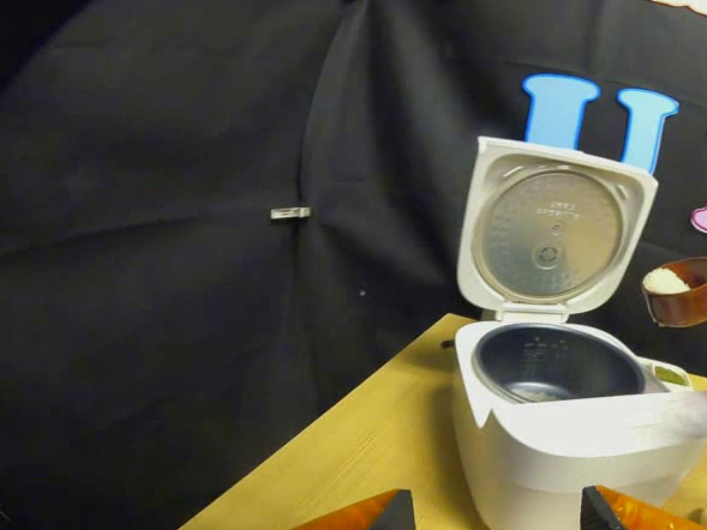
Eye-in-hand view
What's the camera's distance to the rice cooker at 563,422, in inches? 9.0
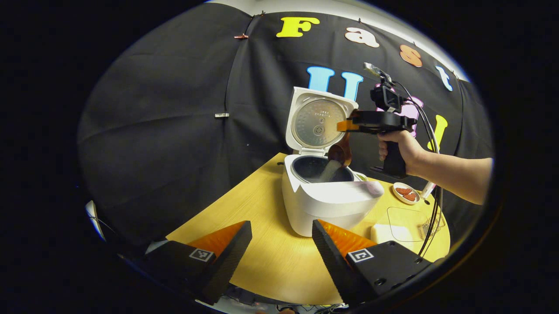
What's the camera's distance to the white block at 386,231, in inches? 11.5
